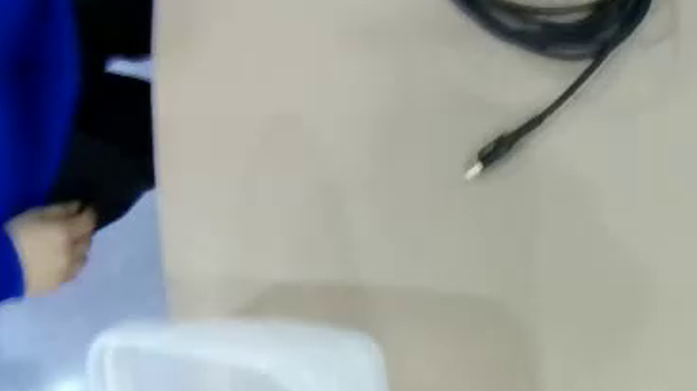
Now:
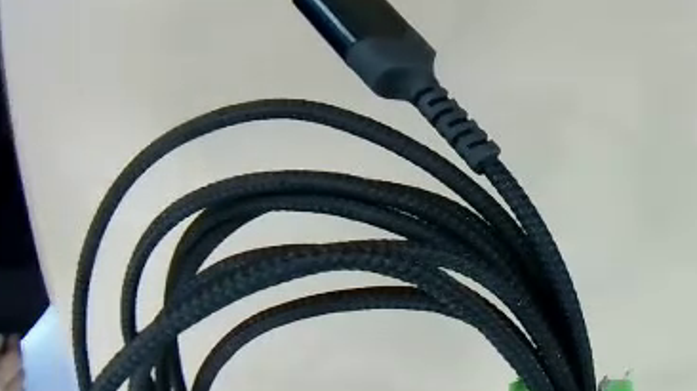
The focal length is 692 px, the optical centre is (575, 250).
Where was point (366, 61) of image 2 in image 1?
moved
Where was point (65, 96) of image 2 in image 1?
out of view
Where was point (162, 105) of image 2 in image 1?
out of view
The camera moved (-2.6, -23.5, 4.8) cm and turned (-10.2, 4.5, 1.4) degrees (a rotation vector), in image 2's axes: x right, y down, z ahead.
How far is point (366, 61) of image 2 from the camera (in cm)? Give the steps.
Same point in image 1: it moved, so can't triangulate
Depth ≈ 11.8 cm
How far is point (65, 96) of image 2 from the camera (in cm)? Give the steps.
Same point in image 1: out of view, so can't triangulate
Depth ≈ 31.0 cm
